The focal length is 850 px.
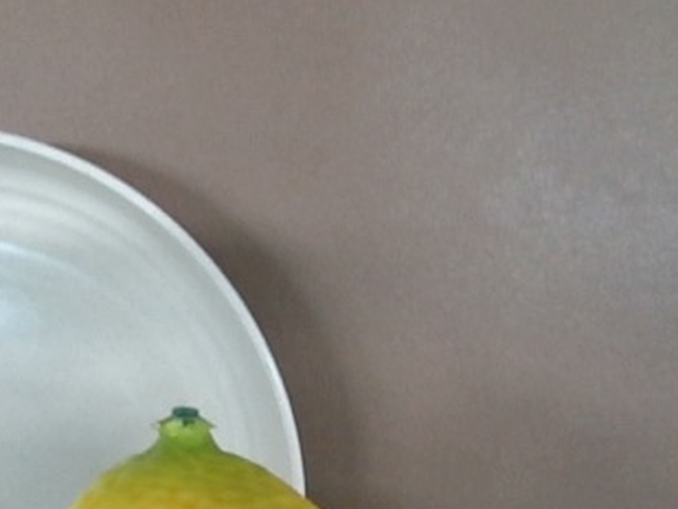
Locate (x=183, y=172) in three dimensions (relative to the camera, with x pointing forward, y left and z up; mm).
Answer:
(244, 45, 23)

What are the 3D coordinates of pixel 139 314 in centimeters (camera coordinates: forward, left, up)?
(23.3, 5.6, -1.7)

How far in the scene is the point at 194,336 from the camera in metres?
0.232

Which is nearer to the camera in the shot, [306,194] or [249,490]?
[249,490]

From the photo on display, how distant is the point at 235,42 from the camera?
0.798ft

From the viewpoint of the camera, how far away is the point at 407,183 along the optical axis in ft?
0.801

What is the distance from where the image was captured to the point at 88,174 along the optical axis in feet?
0.733

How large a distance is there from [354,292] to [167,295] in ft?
0.174

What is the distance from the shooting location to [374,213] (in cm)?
24.4

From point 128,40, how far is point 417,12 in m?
0.082

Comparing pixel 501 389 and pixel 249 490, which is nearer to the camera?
pixel 249 490

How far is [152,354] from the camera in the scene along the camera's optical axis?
0.234m

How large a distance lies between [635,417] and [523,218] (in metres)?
0.065

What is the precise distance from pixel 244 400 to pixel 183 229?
50 mm

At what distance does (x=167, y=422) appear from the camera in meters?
0.136

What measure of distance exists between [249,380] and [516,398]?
0.077 meters

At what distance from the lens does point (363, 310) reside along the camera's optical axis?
0.802ft

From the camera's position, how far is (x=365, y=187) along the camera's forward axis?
0.801 ft

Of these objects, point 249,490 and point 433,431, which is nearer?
point 249,490

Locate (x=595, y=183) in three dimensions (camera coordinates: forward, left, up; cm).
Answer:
(24.4, -7.1, 1.9)

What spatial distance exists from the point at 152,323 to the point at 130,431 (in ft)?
0.104
